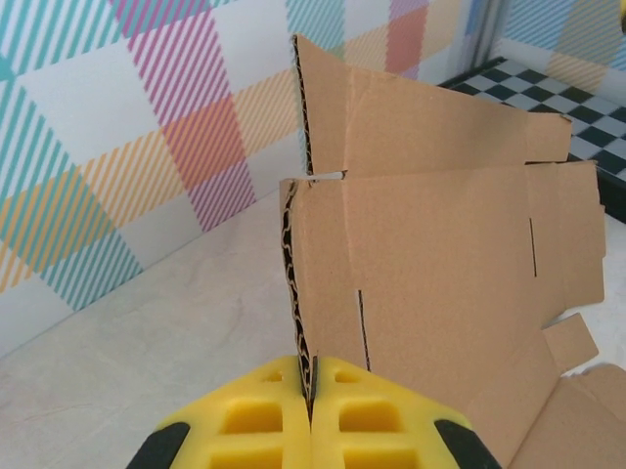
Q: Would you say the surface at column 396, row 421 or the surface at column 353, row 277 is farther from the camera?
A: surface at column 353, row 277
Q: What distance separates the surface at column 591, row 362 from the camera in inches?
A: 14.5
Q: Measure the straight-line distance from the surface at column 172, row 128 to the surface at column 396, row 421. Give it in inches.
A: 15.6
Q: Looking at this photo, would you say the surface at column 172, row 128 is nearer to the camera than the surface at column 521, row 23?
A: Yes
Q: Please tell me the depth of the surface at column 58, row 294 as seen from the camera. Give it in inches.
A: 16.3
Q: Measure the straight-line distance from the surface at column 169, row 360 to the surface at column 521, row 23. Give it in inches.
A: 29.6
